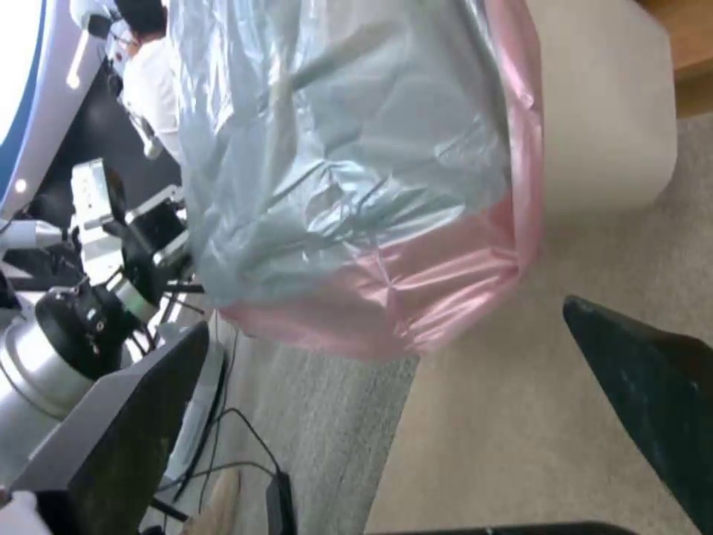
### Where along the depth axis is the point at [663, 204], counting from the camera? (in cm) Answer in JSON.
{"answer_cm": 37.6}

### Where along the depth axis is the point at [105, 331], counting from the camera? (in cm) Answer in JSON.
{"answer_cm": 29.1}

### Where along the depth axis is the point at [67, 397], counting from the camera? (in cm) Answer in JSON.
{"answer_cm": 27.3}

